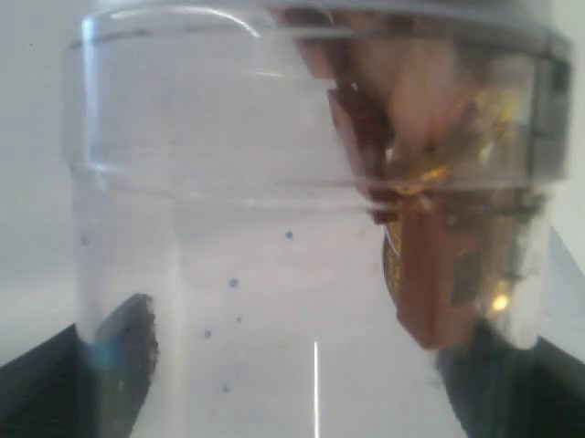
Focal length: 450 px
Input: From this vantage point, how far off is the spot at column 42, row 253? Measure in inches.
Output: 15.8 in
Input: How far into the scene is the spot at column 31, row 303, counting from the camera? Measure in inches.
Output: 15.5 in
Input: What's the distance between the spot at column 15, row 140 and the spot at column 42, row 253? Measure in inches.
Output: 4.1 in
Input: what is distance of the spot at column 64, row 227 to the camera
Measure in inches.
Output: 15.8 in
Input: Camera-to-spot at column 46, row 98 range? Measure in inches.
Output: 16.0 in
Input: Is the spot at column 15, row 140 more than 24 in from where the picture was taken? Yes or no?
Output: no
